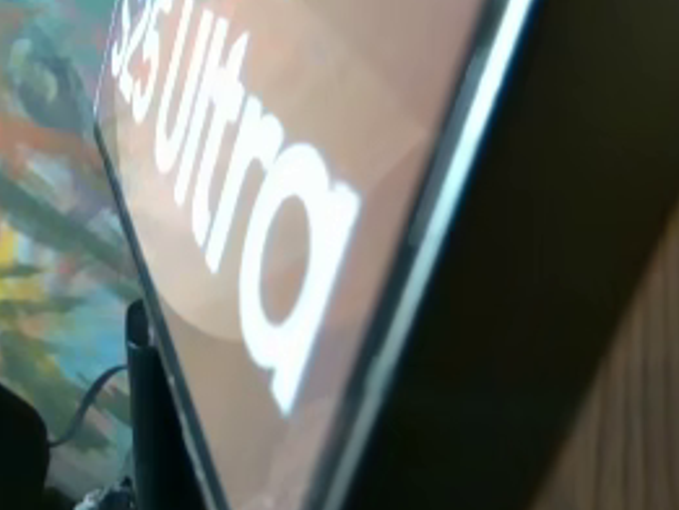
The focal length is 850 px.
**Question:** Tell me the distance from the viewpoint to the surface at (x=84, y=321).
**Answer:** The depth is 49.4 inches.

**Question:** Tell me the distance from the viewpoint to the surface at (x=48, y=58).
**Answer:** The depth is 36.3 inches.

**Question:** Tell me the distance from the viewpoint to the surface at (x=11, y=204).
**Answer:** The depth is 43.1 inches.

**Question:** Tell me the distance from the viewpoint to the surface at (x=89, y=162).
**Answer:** The depth is 40.6 inches.

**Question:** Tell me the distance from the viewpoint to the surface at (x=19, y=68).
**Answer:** The depth is 36.9 inches.

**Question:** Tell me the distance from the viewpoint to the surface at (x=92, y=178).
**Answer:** The depth is 41.2 inches.

